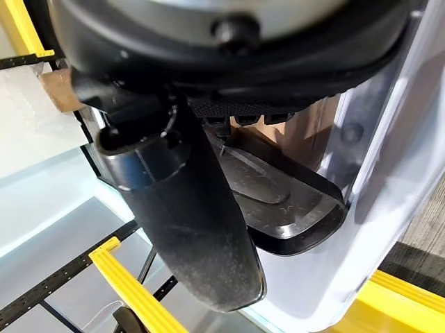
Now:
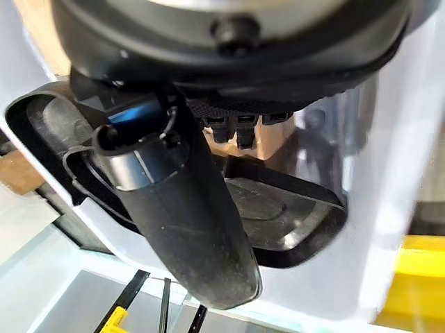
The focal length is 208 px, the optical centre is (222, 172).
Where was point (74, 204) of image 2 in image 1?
hidden
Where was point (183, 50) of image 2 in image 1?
on the gripper
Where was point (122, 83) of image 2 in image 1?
on the gripper
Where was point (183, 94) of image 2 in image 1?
on the gripper
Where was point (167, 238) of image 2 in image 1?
on the gripper
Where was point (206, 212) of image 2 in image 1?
on the gripper
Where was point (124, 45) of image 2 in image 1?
on the gripper
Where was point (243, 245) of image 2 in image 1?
on the gripper
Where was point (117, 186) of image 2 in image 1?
on the gripper
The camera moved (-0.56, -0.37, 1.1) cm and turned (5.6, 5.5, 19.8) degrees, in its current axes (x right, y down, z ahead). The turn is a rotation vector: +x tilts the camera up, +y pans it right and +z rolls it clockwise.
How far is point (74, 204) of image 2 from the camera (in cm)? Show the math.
Match in image 1: hidden, so can't triangulate
Depth by eye ≈ 33.4 cm
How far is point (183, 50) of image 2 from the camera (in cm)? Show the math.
Match in image 1: it moves with the camera, so can't triangulate
Depth by eye ≈ 4.5 cm
